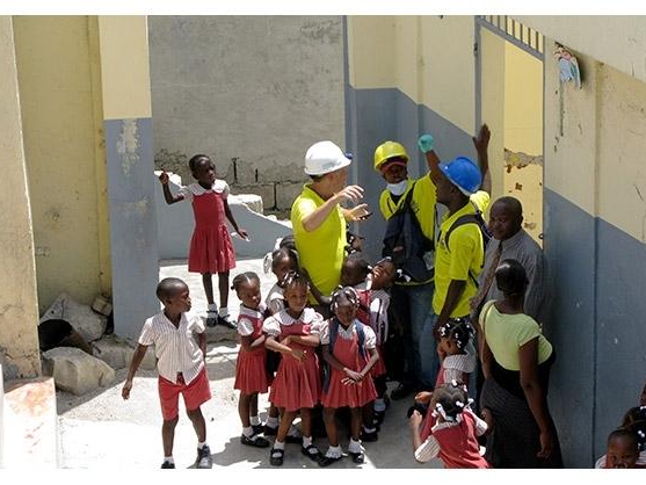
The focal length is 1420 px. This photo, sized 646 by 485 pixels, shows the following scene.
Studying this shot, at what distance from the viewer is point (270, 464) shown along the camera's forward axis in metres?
7.24

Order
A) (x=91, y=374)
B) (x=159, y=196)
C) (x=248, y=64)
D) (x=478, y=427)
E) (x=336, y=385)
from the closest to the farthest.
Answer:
1. (x=478, y=427)
2. (x=336, y=385)
3. (x=91, y=374)
4. (x=159, y=196)
5. (x=248, y=64)

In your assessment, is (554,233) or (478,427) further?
(554,233)

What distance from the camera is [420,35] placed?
9451 mm

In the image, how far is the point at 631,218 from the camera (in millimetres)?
6164

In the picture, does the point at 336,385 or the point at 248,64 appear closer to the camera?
the point at 336,385

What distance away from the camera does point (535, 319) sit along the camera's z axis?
22.3 ft

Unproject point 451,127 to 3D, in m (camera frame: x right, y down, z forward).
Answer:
(0.81, -0.72, 8.86)

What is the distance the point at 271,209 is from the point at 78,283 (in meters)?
5.02

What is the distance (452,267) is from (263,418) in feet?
4.96

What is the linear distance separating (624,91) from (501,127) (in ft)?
7.18

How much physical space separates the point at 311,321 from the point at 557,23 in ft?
6.13

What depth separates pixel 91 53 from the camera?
8.59 metres

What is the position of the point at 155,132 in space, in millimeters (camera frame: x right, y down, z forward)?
(-1613, -1059, 13677)

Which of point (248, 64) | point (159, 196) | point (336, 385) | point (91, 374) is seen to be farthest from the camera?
point (248, 64)

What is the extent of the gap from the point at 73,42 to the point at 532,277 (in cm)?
342

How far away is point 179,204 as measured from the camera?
37.4 feet

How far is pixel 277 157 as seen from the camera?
13900 mm

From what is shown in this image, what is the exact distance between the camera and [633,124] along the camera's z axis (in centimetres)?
611

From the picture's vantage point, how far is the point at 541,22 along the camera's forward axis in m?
6.63

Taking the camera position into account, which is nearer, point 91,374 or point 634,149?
point 634,149

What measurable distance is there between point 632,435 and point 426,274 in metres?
2.50

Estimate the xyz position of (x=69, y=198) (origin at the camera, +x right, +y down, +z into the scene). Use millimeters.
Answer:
(-1586, -272, 8841)
